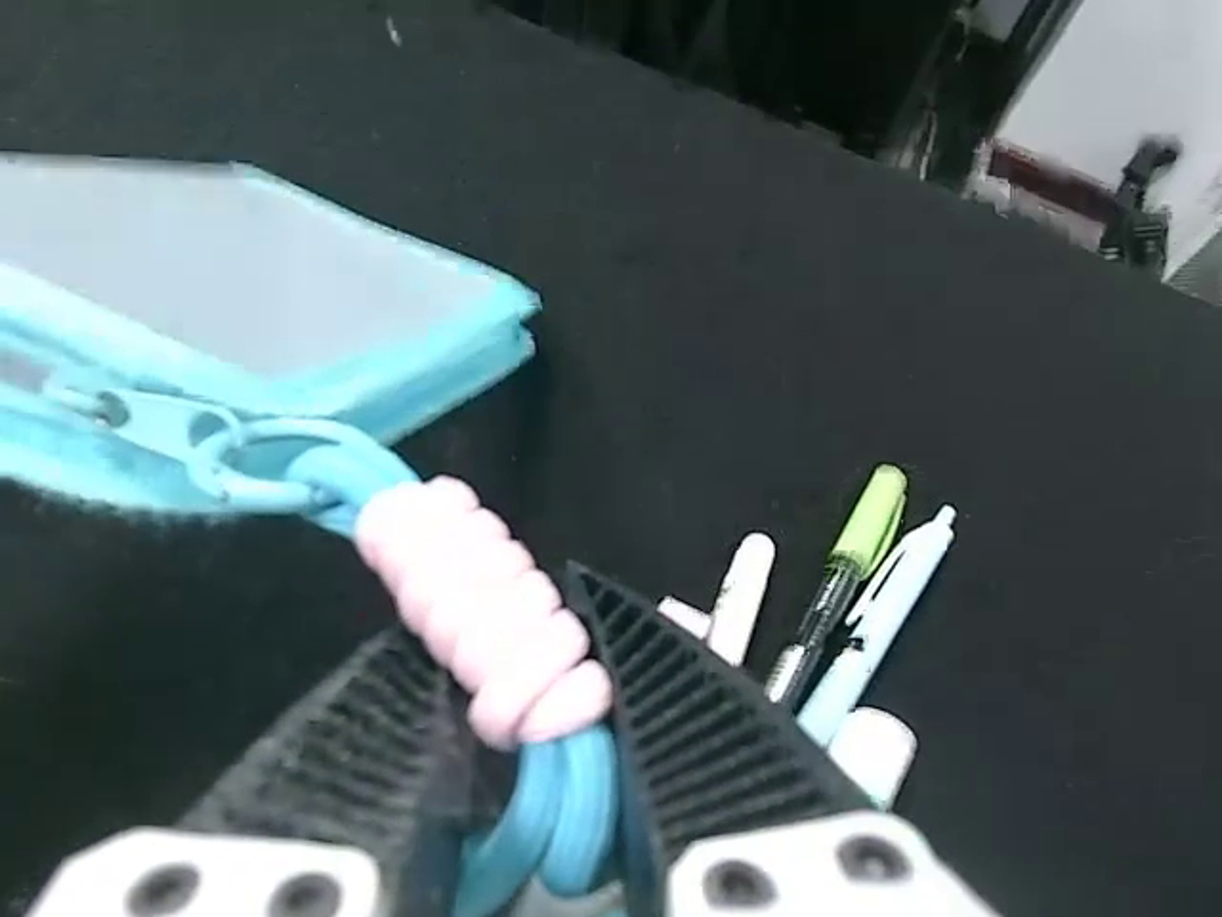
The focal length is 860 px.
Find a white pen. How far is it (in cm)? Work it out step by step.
Pixel: (881, 612)
Opposite edges: (854, 607), (895, 631)
Span in pixels = √((895 − 854)² + (631 − 607)²) = 48 px
Physical span ≈ 1.4 cm
Distance = focal length × physical span ÷ span in pixels = 860 × 1.4 ÷ 48 = 25.1 cm
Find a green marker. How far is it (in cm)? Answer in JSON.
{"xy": [867, 535], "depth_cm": 28.3}
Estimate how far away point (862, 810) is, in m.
0.083
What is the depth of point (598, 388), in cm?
31.0
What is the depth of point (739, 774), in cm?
8.8
